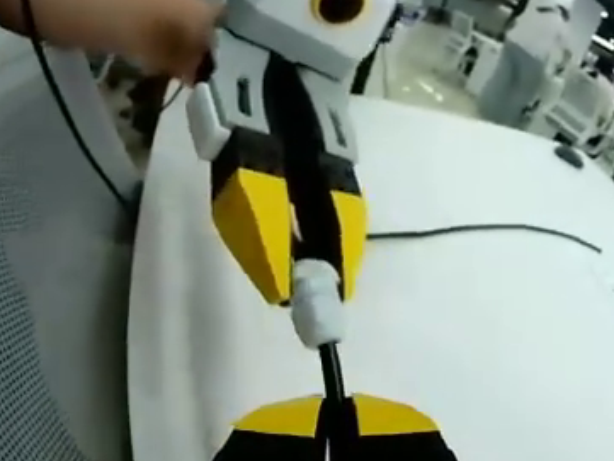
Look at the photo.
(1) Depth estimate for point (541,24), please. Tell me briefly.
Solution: 8.0 ft or so.
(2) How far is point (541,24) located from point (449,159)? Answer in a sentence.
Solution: It's about 10.8 ft.
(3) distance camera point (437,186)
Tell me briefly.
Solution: Roughly 1.5 ft.
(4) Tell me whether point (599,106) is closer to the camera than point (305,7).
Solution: no
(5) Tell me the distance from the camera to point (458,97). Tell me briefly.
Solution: About 12.1 ft.
